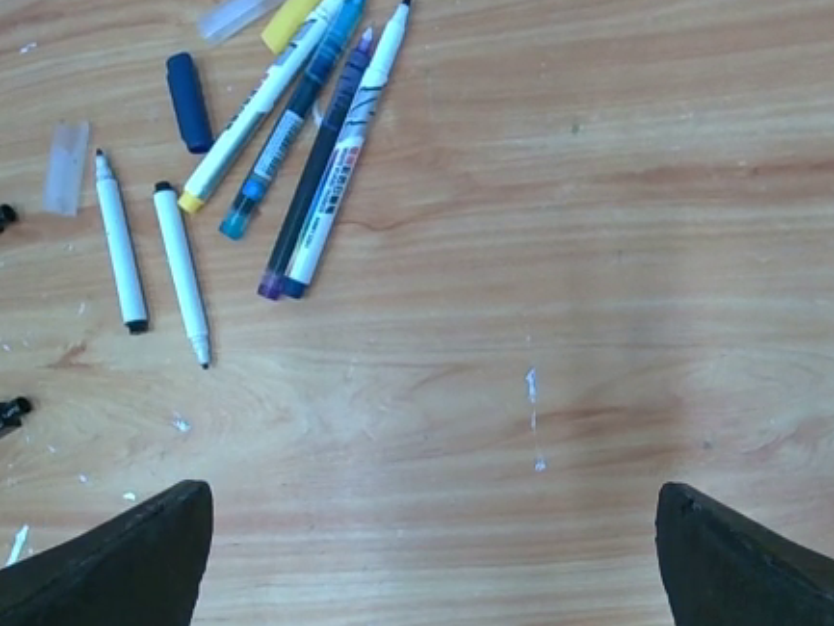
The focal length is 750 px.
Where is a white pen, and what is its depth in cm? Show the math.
Position in the image: (166, 199)
Edge pixels: (161, 184), (206, 369)
Apparent span = sqrt((206 - 161)^2 + (369 - 184)^2) = 190 px
Actual span: about 8.4 cm
Depth = focal length * actual span / apparent span = 750 * 8.4 / 190 = 33.2 cm
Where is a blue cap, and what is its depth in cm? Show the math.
Position in the image: (183, 78)
Edge pixels: (177, 55), (200, 153)
Apparent span = sqrt((200 - 177)^2 + (153 - 55)^2) = 101 px
Actual span: about 4.4 cm
Depth = focal length * actual span / apparent span = 750 * 4.4 / 101 = 32.7 cm
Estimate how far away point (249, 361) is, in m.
0.33
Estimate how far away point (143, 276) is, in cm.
34.0
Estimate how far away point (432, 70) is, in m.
0.31
